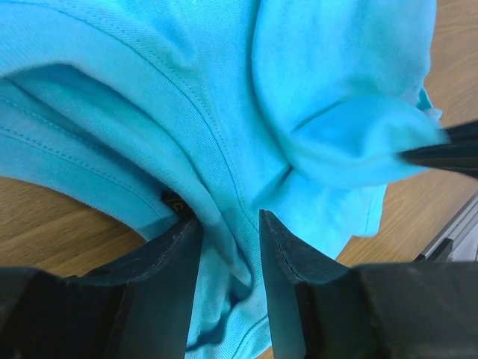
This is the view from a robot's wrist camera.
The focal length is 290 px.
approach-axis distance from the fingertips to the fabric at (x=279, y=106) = 5 centimetres
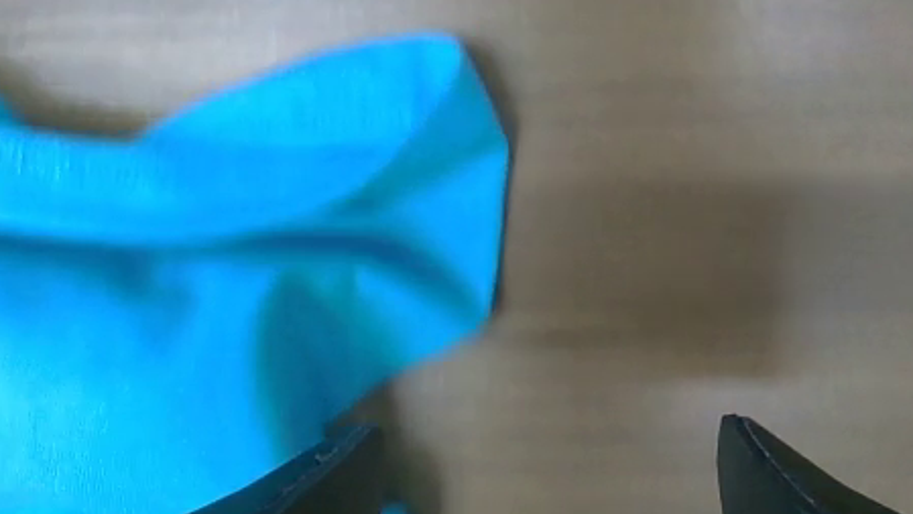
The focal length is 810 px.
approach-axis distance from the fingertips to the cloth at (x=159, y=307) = 3 centimetres
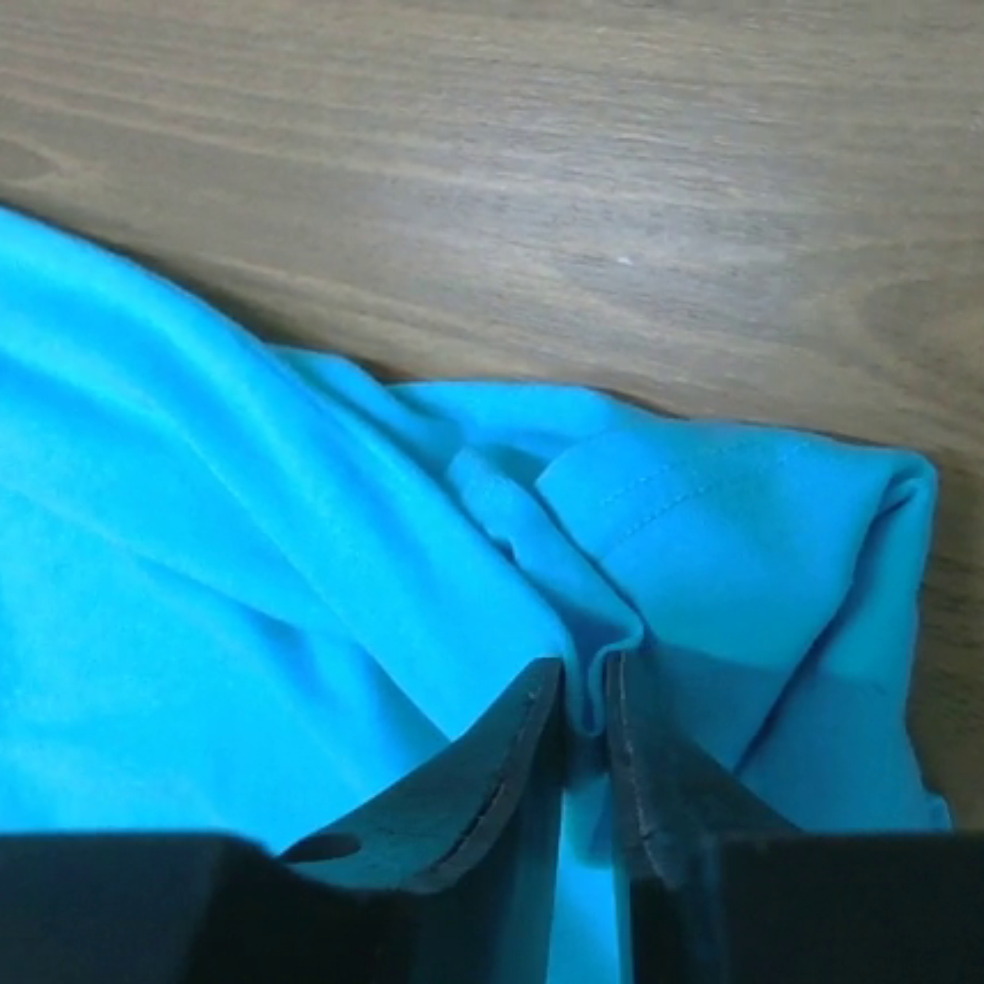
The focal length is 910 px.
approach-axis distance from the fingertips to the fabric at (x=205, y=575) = 5 centimetres
